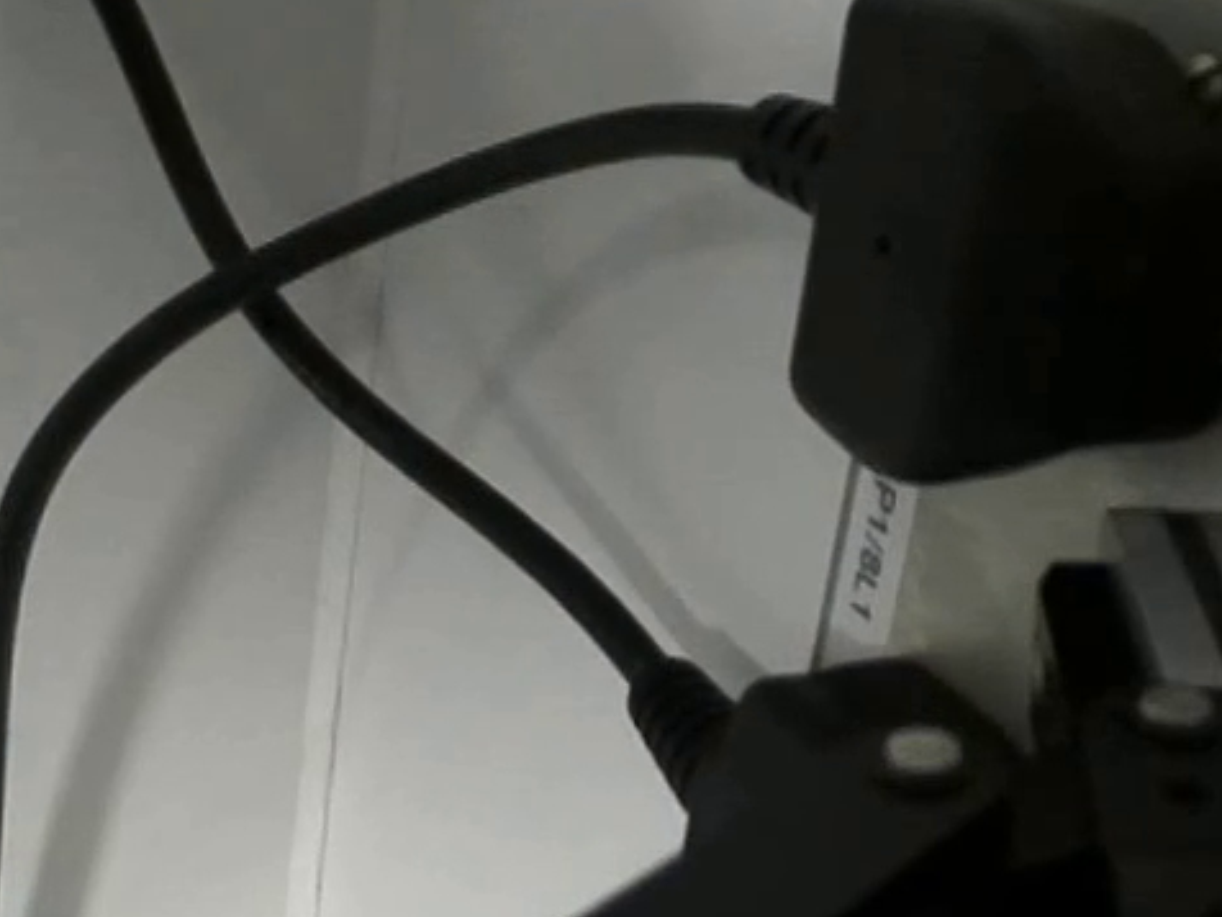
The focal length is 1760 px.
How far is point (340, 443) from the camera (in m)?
0.362
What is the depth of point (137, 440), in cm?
34.1
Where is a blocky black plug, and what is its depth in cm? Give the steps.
Location: (1035, 260)
Opposite edges: (1010, 466), (1073, 6)
Apparent size = sqrt((1073 - 1010)**2 + (466 - 6)**2) = 464 px
Actual size ~ 4.5 cm
Distance = focal length * actual size / apparent size = 1760 * 4.5 / 464 = 17.1 cm
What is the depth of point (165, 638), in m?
0.358
